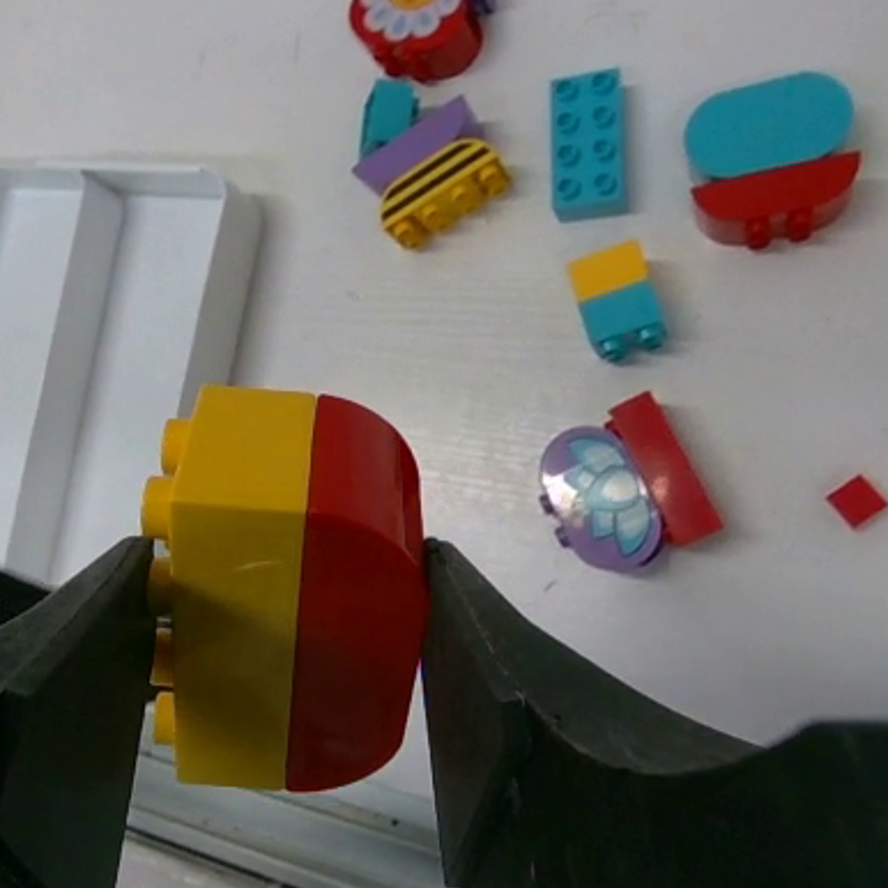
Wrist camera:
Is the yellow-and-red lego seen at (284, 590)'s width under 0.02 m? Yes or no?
No
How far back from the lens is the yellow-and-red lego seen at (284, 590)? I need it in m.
Looking through the camera, the yellow-and-red lego seen at (284, 590) is about 0.128 m away.
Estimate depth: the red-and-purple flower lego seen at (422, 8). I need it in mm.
In this image, the depth of the red-and-purple flower lego seen at (422, 8) is roughly 440 mm.
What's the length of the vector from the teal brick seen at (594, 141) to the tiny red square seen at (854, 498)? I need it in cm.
Taking depth into account, the teal brick seen at (594, 141) and the tiny red square seen at (854, 498) are 18.8 cm apart.
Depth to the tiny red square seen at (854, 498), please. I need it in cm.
The tiny red square seen at (854, 498) is at a depth of 35.7 cm.
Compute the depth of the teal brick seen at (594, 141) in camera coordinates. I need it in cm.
The distance from the camera to the teal brick seen at (594, 141) is 40.5 cm.
